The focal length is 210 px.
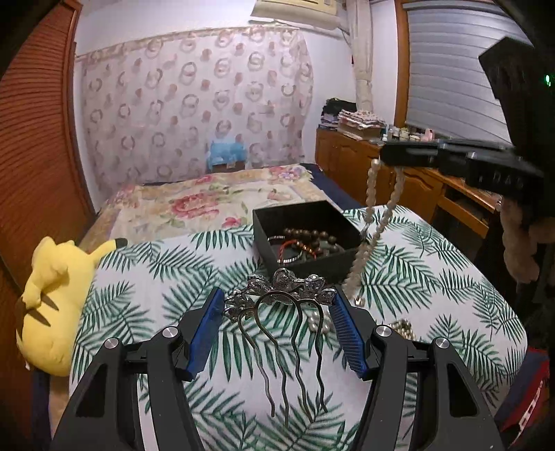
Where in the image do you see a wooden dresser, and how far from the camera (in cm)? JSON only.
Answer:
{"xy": [350, 163], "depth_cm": 176.3}

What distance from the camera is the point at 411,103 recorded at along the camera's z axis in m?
1.366

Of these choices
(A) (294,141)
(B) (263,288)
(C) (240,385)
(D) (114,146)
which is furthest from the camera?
(A) (294,141)

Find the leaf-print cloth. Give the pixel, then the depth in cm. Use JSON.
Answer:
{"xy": [156, 274], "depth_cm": 27.9}

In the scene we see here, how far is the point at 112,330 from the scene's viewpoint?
191mm

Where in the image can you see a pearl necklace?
(380, 229)

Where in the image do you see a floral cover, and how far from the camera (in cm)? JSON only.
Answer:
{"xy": [208, 201], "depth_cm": 109.6}

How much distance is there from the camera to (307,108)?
192.7 cm

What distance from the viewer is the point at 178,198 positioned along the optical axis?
112.6 centimetres

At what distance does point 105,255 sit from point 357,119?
188.5 cm

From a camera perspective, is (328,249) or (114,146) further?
(114,146)

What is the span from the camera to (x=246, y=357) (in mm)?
194

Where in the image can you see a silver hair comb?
(283,299)

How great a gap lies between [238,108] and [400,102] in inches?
60.01

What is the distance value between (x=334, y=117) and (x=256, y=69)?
0.910 m

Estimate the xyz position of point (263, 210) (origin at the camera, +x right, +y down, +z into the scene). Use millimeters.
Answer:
(-21, -39, 322)

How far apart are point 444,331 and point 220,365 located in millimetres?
284

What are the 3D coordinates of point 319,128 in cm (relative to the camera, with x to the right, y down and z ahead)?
(45.9, -116.1, 207.8)

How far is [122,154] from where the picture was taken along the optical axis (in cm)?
153.8

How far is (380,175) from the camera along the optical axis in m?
1.458

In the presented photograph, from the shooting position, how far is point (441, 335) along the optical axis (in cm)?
19.7

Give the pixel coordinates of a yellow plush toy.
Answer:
(56, 288)

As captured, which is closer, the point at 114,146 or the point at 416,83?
the point at 416,83
